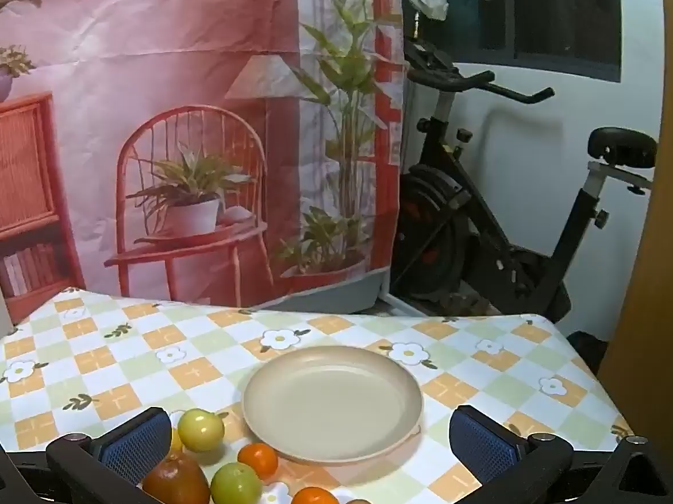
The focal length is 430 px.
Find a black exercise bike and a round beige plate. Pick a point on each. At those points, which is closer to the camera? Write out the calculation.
Black exercise bike: pixel (452, 246), depth ≈ 138.7 cm
Round beige plate: pixel (325, 404), depth ≈ 47.4 cm
Compare the depths: 47.4 < 138.7
Closer: round beige plate
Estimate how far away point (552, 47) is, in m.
1.158
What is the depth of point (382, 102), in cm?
122.2
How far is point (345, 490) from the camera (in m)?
0.371
